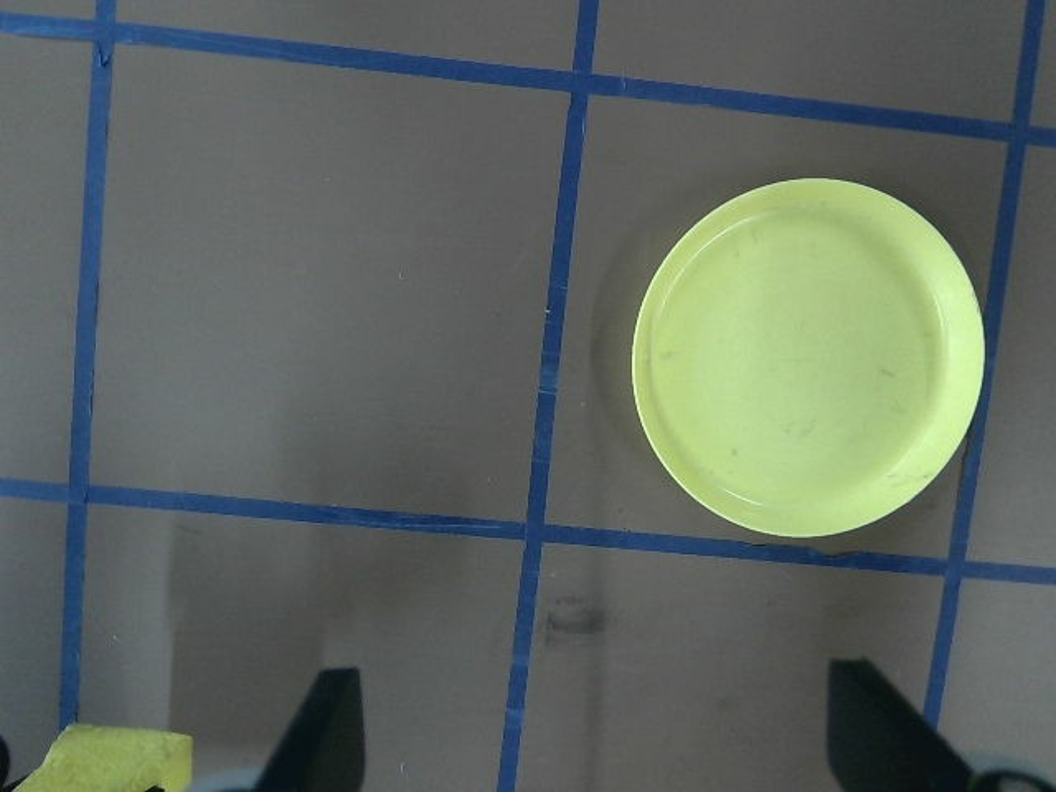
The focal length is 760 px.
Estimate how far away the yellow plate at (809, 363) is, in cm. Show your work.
Real size ~ 18.4 cm
Opposite edges: (807, 180), (807, 535)
Size in the image = 535 - 180 = 355 px
Depth = focal length * real size / size in the image = 760 * 18.4 / 355 = 39.4 cm
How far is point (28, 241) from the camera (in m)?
0.388
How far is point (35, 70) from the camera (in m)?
0.380
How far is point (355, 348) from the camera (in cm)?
40.0
